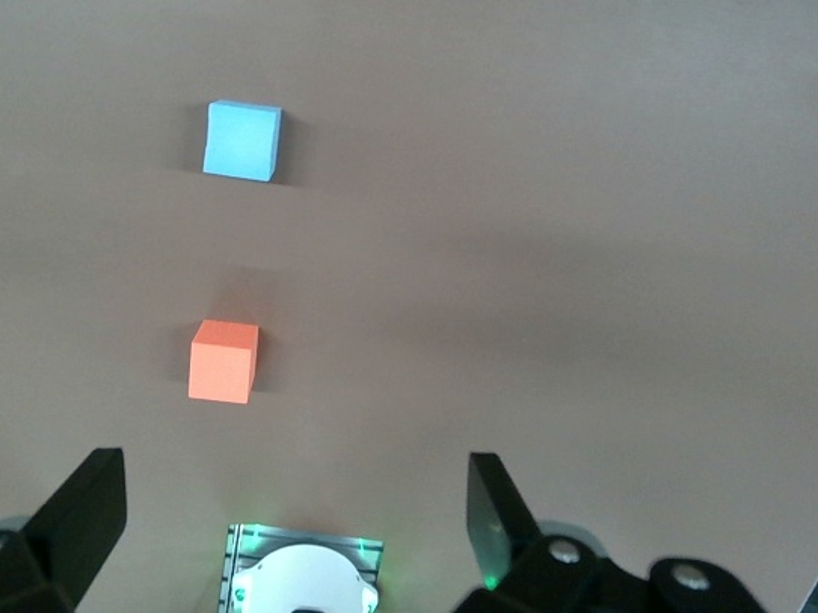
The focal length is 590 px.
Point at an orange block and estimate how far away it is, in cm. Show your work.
Location: (224, 361)
Edge pixels: (219, 400), (227, 322)
Span in the image = √((227 - 219)² + (400 - 322)²) = 78 px
Real span ≈ 8.2 cm
Distance from the camera = focal length × real span / span in the image = 590 × 8.2 / 78 = 62.0 cm
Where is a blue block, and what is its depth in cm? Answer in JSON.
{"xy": [243, 139], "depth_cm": 52.2}
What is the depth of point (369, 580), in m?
0.759
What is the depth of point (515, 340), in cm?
64.9
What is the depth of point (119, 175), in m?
0.587
